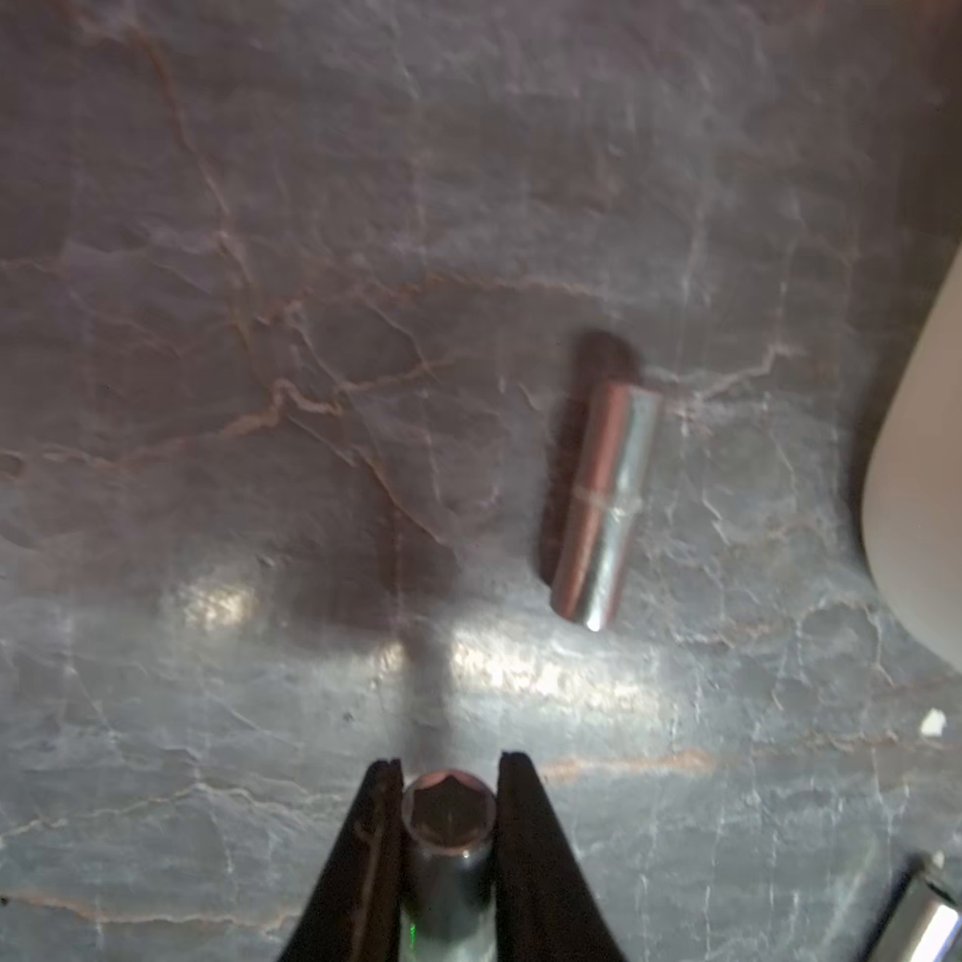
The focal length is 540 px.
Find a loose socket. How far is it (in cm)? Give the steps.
Location: (600, 501)
Endpoints: (578, 623), (630, 381)
Apparent size = sqrt((630 - 578)**2 + (623 - 381)**2) = 248 px
True size ~ 4.8 cm
Distance from the camera = focal length * true size / apparent size = 540 * 4.8 / 248 = 10.5 cm
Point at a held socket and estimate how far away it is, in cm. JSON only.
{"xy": [446, 832], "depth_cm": 7.9}
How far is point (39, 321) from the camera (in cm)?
10.5
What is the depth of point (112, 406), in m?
0.110
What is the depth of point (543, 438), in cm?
11.9
